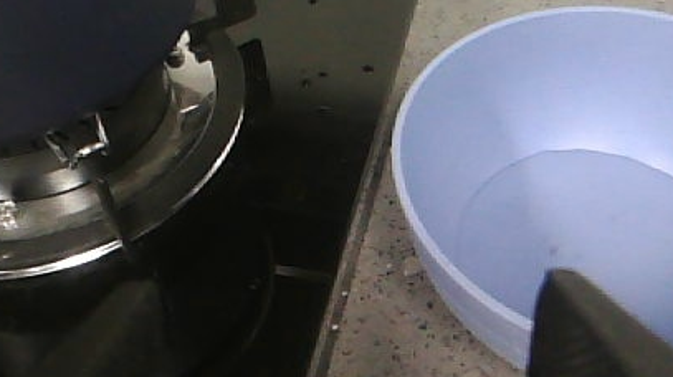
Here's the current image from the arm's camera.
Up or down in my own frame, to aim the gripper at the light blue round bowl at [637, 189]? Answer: down
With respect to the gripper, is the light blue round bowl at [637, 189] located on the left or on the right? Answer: right
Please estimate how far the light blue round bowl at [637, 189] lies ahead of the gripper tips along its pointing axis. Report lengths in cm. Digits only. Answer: 19.6
